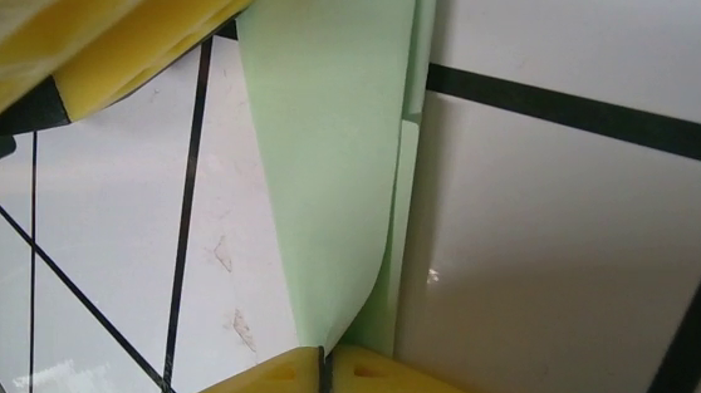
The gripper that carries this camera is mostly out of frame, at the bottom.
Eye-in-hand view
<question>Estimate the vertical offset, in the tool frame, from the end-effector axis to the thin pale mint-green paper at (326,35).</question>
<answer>Shift 0.058 metres up.</answer>
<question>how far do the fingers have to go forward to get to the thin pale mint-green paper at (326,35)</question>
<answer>0.020 metres from the fingertips.</answer>
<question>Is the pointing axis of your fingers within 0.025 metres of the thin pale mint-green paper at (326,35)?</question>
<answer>No</answer>
